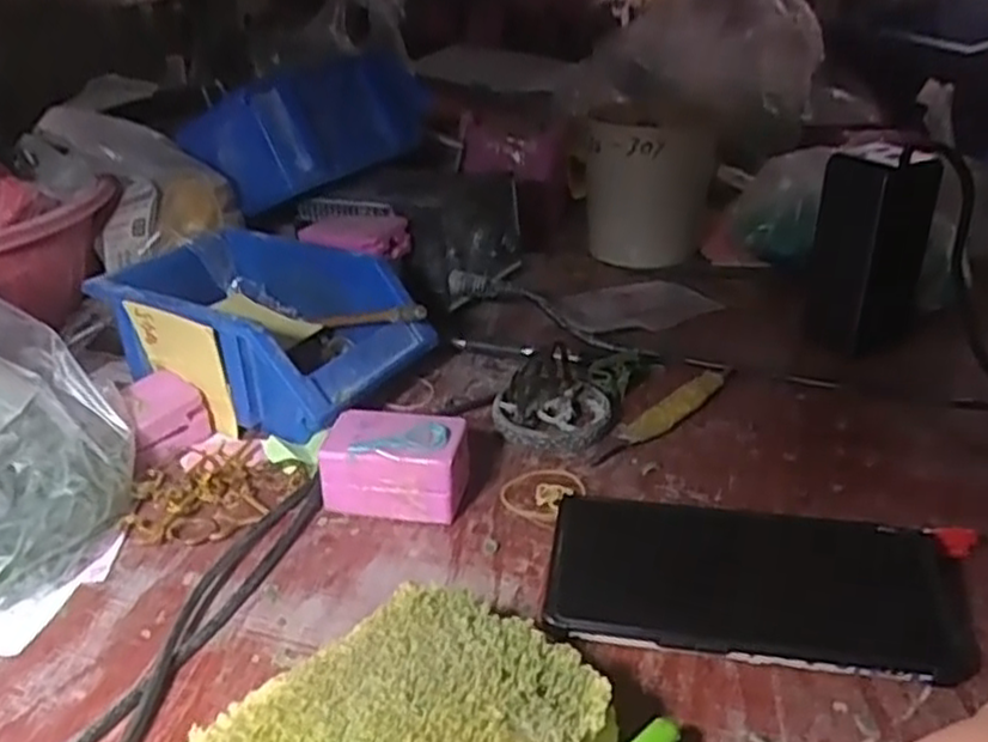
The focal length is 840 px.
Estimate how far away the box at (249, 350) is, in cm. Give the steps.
Edges: (117, 335), (438, 337)
Real span ≈ 20.3 cm
Span in the image = √((438 − 117)² + (337 − 335)²) = 321 px
Depth = focal length × real span ÷ span in the image = 840 × 20.3 ÷ 321 = 53.1 cm
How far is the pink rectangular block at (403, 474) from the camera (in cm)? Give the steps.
Edges: (318, 466), (469, 466)
Real span ≈ 7.8 cm
Span in the image = 469 − 318 = 151 px
Depth = focal length × real span ÷ span in the image = 840 × 7.8 ÷ 151 = 43.4 cm
